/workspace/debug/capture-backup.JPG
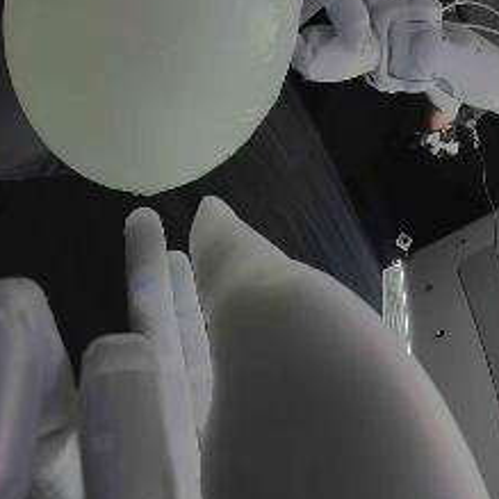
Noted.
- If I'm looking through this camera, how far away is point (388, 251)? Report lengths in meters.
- 2.98 meters.
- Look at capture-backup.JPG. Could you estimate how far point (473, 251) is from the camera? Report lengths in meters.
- 2.22 meters.
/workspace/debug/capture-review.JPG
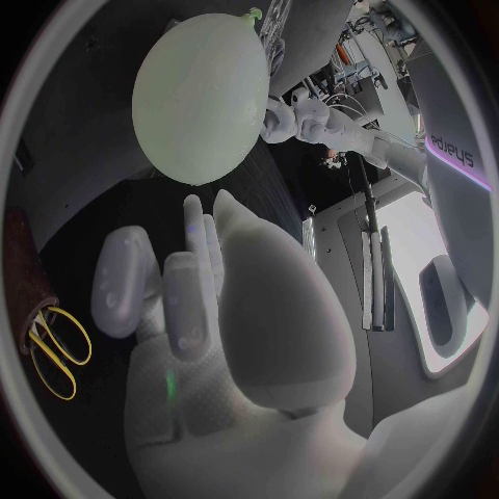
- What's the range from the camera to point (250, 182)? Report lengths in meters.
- 1.47 meters.
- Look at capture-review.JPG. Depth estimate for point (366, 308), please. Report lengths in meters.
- 0.41 meters.
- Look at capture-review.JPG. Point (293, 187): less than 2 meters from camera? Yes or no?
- No.
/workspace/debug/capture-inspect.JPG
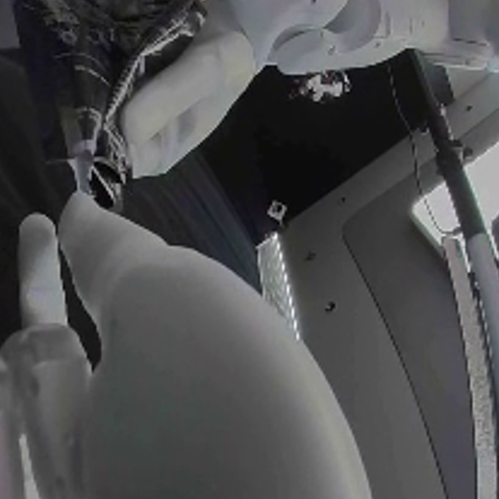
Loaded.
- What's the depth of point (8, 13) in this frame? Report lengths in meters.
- 0.30 meters.
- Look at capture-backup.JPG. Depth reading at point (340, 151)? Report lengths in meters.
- 2.83 meters.
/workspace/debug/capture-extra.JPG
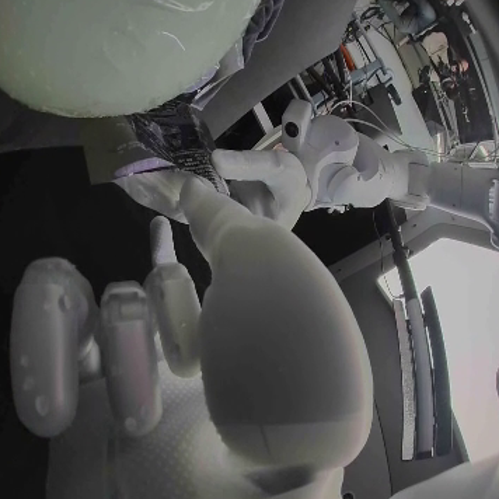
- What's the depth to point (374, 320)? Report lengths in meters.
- 1.69 meters.
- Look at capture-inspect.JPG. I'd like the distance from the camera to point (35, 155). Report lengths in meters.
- 0.77 meters.
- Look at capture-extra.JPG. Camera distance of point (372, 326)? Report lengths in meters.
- 1.65 meters.
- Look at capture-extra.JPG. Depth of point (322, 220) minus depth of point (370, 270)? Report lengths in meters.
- 0.45 meters.
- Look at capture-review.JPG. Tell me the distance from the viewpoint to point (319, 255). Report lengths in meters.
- 2.07 meters.
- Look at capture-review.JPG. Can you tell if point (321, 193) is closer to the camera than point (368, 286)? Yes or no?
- No.
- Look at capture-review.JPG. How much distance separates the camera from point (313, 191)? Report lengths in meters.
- 2.64 meters.
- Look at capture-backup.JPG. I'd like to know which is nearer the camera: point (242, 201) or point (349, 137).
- Point (242, 201).
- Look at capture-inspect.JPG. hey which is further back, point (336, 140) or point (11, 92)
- Point (336, 140).
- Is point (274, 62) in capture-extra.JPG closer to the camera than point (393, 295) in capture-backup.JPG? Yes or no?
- Yes.
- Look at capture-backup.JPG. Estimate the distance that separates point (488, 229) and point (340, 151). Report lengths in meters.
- 1.48 meters.
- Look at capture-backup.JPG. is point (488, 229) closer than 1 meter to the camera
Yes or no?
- No.
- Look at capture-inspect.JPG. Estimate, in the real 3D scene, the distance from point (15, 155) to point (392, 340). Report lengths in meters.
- 1.85 meters.
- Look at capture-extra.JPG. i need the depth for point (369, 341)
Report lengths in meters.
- 1.56 meters.
